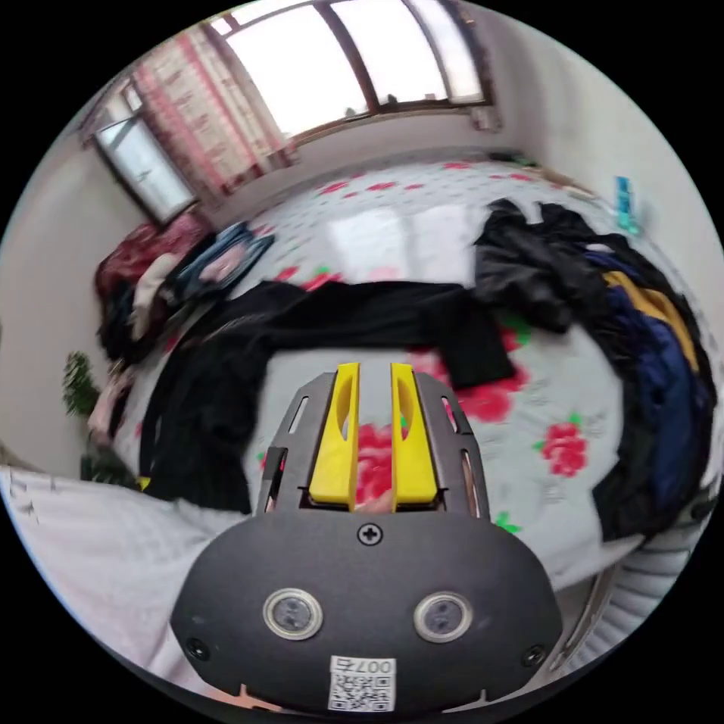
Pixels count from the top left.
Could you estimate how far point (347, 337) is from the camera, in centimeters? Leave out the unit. 36.1
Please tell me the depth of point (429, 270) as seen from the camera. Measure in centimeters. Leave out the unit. 40.0
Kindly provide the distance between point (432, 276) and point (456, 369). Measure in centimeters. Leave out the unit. 21.1
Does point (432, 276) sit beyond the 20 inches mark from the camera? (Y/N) N
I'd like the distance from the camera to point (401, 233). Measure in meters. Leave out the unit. 0.504
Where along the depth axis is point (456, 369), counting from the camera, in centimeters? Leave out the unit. 28.1
